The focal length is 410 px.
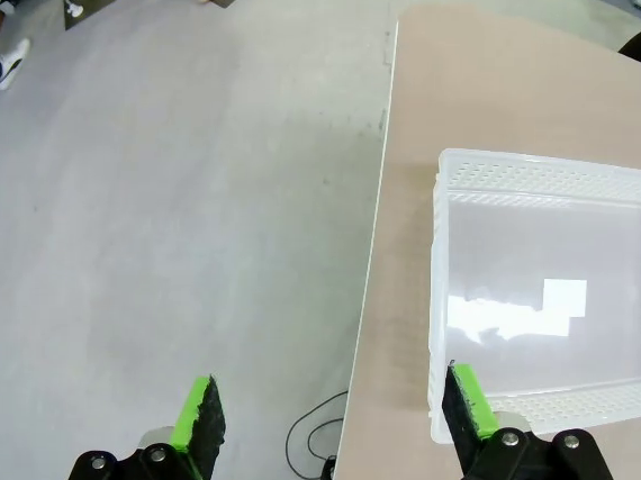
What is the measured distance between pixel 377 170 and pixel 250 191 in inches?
15.47

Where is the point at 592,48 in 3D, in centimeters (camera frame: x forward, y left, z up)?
(35.3, -30.7, 22.1)

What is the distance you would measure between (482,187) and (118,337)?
1.243m

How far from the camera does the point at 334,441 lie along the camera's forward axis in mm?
1131

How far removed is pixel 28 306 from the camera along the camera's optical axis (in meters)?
1.239

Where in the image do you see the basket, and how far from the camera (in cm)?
(543, 164), 27.4 cm

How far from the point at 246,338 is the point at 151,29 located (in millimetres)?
1203

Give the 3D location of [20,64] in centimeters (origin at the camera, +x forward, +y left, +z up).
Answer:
(138.1, 136.7, 82.3)

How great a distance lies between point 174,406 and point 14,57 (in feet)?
5.496

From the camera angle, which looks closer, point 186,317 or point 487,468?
point 487,468

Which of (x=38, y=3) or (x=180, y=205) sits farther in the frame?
(x=38, y=3)

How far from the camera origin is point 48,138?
131.2 centimetres

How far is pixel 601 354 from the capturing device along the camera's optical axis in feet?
1.062

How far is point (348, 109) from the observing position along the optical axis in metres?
1.249

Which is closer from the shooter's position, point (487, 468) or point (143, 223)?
point (487, 468)

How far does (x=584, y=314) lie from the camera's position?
1.082ft

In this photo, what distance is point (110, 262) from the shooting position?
48.65 inches

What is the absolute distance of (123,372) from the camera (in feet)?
3.910
